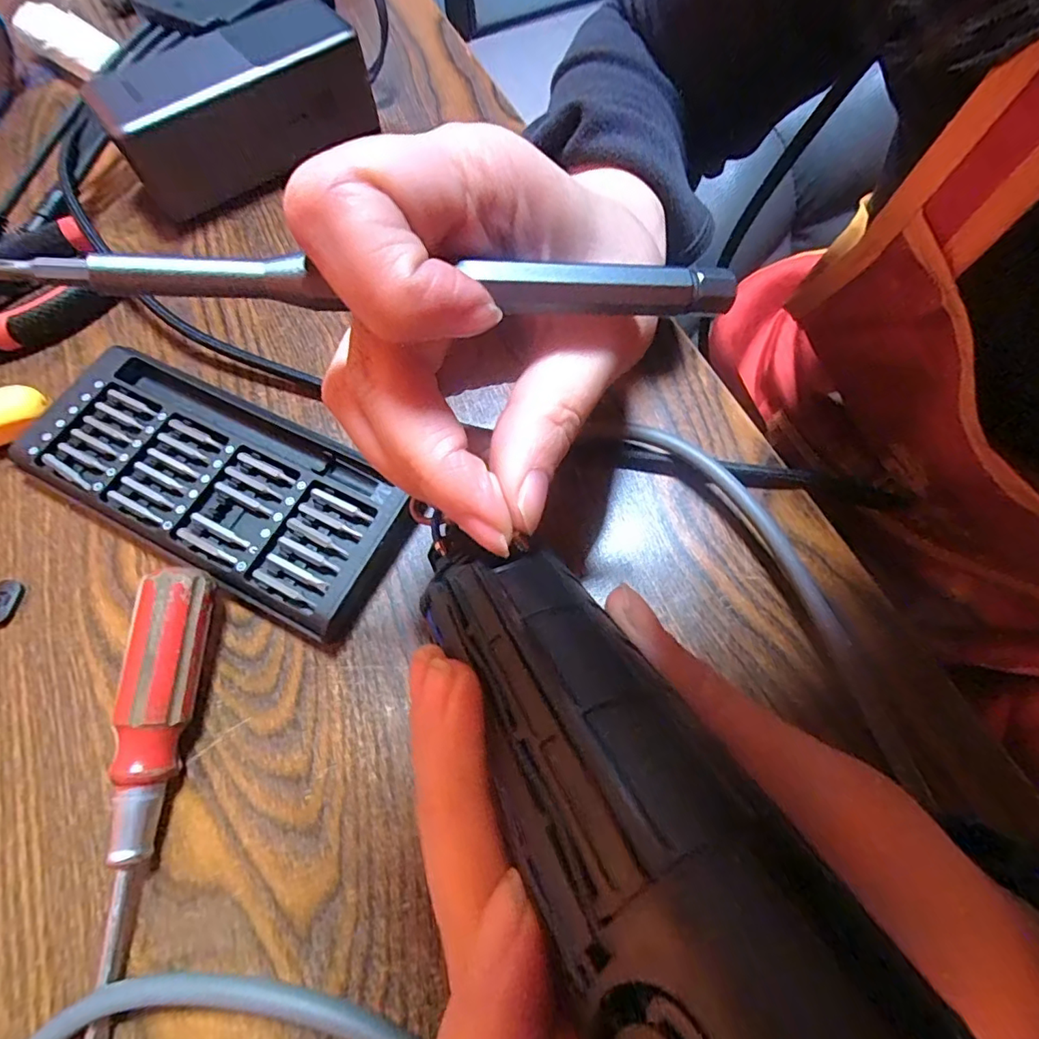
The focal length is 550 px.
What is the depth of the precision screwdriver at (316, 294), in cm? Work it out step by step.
Opposite edges: (0, 276), (738, 294)
True size across the view ≈ 14.6 cm
Size in the image = sqrt((738 - 0)^2 + (294 - 276)^2) = 738 px
Distance from the camera = focal length * true size / size in the image = 550 * 14.6 / 738 = 10.9 cm
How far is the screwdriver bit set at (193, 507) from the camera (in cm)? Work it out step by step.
Opposite edges: (63, 393), (381, 581)
True size across the view ≈ 14.4 cm
Size in the image = sqrt((381 - 63)^2 + (581 - 393)^2) = 369 px
Distance from the camera = focal length * true size / size in the image = 550 * 14.4 / 369 = 21.5 cm
